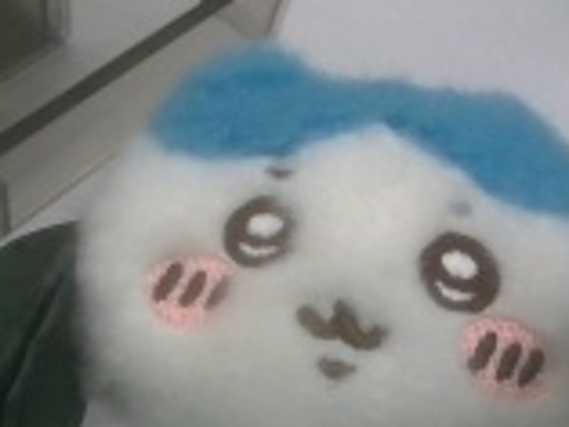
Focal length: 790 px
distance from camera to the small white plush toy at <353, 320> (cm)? 7.4 centimetres.
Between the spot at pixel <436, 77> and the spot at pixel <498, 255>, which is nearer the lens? The spot at pixel <498, 255>.
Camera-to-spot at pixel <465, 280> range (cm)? 7.7 centimetres.
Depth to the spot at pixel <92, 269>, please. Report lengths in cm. 8.2 centimetres.
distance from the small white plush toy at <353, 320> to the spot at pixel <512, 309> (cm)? 1.6 centimetres.
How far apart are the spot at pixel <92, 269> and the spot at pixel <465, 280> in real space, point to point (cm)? 3.8 centimetres.
